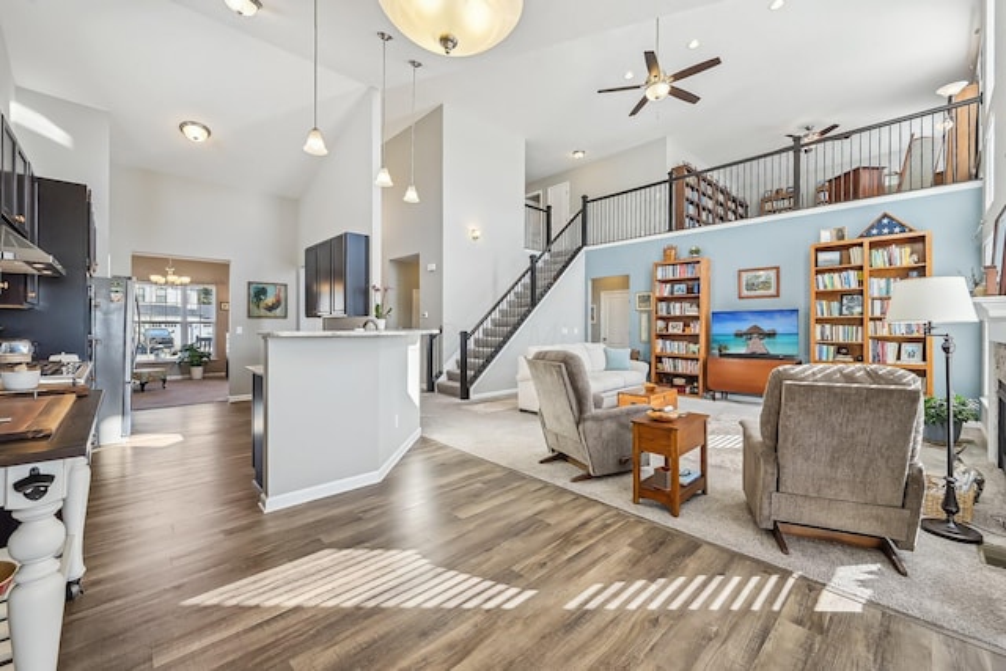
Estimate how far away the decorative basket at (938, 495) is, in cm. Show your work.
Opposite edges: (925, 495), (975, 503)
Real span: about 31.7 cm
Span in the image = sqrt((975 - 925)^2 + (503 - 495)^2) = 51 px
Focal length: about 420 px
Distance = focal length * real span / span in the image = 420 * 31.7 / 51 = 261.1 cm
